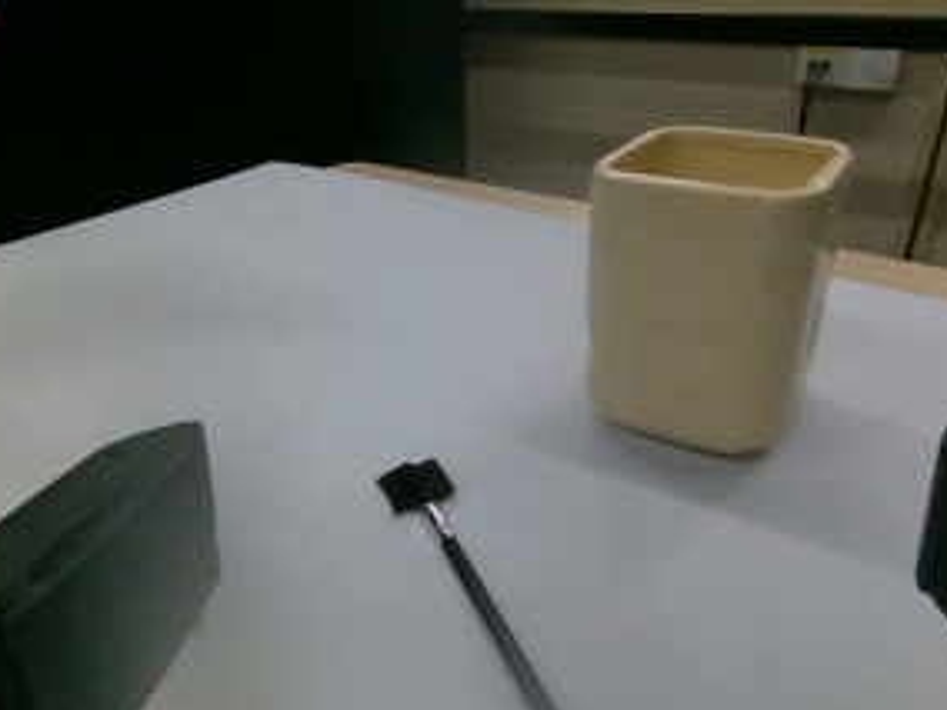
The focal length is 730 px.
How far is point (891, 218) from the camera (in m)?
1.402
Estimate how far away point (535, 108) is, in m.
1.722
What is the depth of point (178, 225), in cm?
57.0
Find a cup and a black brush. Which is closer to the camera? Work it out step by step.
Cup: pixel (715, 198), depth: about 23.6 cm
Black brush: pixel (418, 485), depth: about 28.1 cm
Comparison: 23.6 < 28.1
Closer to the camera: cup
